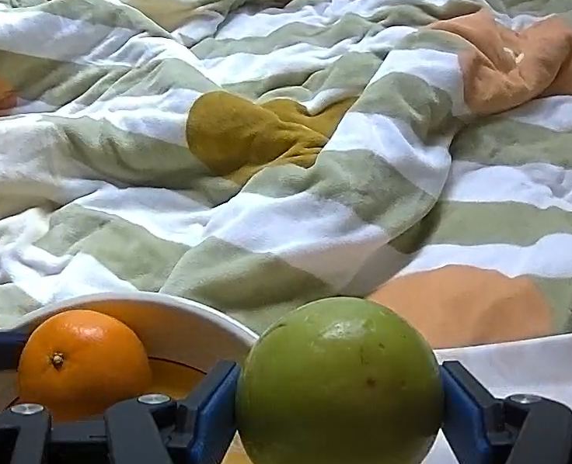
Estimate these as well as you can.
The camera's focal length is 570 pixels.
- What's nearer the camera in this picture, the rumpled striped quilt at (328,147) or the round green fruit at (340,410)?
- the round green fruit
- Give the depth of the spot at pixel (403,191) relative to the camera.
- 0.525 m
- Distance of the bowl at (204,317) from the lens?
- 0.239 m
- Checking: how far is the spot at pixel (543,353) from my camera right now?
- 0.248 m
